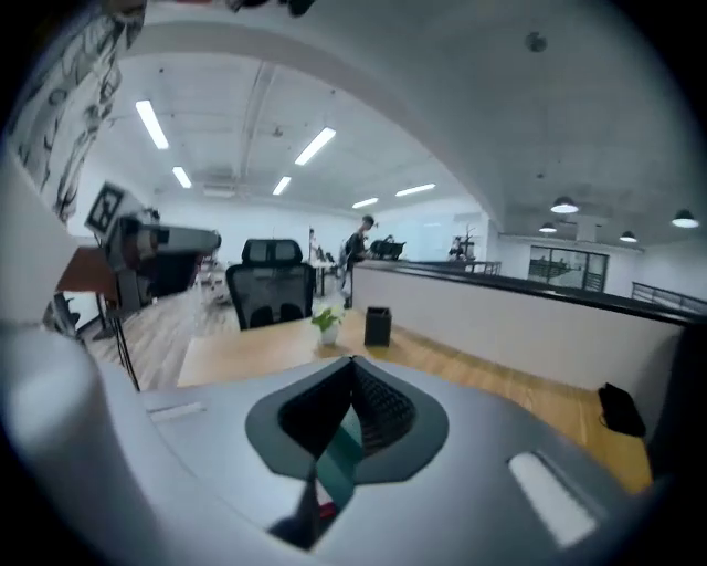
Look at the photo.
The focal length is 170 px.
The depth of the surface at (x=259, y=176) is 4.52 metres.
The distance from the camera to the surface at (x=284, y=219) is 5.79 metres.
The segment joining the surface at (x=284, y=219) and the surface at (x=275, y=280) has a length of 5.73 metres.
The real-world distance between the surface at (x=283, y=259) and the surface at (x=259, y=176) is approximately 5.46 metres.
